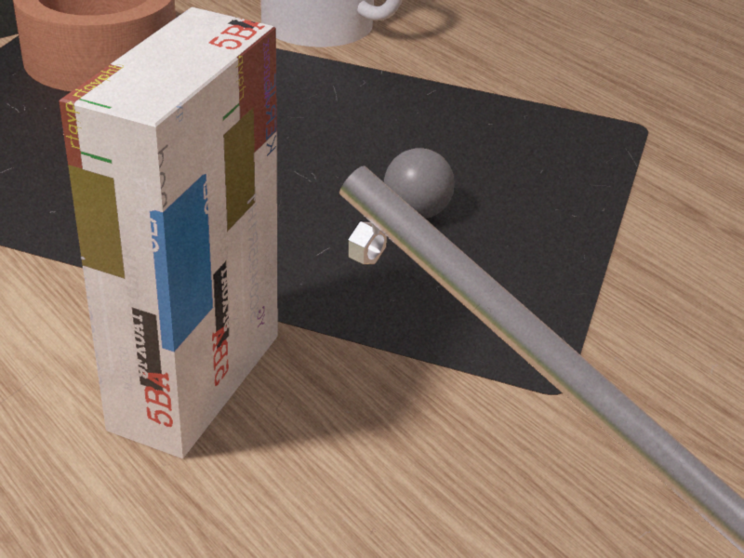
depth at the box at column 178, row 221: 39.8 cm.
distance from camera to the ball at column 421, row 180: 58.9 cm.
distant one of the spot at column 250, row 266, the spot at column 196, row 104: The spot at column 250, row 266.
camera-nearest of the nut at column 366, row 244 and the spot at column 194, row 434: The nut at column 366, row 244.
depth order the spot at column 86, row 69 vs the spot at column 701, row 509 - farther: The spot at column 86, row 69.
